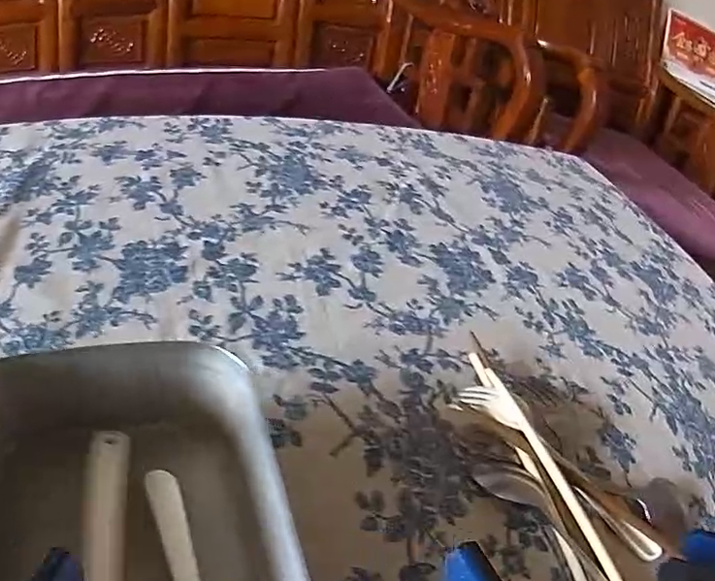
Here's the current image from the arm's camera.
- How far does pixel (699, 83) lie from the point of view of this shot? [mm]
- 1526 mm.
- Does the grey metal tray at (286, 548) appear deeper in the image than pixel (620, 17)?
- No.
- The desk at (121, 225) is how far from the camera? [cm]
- 41 cm.
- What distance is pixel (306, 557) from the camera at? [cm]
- 23 cm.
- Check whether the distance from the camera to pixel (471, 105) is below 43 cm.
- No.
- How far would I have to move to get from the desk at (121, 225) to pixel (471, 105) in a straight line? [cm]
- 68 cm.
